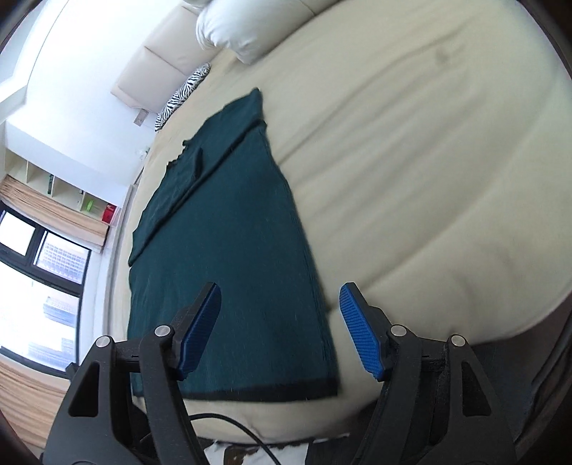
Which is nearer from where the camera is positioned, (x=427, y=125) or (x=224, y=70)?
(x=427, y=125)

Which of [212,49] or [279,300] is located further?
[212,49]

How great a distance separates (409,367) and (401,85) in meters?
0.244

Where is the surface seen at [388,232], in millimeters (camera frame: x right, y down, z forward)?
(72, 1, 133)

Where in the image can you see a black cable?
[239,425]

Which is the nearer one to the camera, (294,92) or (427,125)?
(427,125)

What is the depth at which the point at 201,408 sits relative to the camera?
6.61 inches

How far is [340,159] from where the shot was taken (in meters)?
0.189

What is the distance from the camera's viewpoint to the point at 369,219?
147mm

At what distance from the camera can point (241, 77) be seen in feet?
1.801

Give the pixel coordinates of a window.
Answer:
[35,268]

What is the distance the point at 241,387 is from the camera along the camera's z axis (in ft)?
0.493

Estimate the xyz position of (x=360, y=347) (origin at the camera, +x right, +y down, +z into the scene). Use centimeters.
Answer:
(3.4, 4.8, 7.8)

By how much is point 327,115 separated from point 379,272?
0.189 metres

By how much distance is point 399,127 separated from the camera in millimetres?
157

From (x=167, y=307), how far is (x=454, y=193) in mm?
379

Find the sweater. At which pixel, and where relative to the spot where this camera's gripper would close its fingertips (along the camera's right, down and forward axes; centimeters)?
(222, 231), offset (-7.1, -3.5, 13.8)

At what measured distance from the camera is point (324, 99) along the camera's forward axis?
0.247 metres

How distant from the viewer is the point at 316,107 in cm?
25.2

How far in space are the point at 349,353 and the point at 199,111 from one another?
2.734 feet
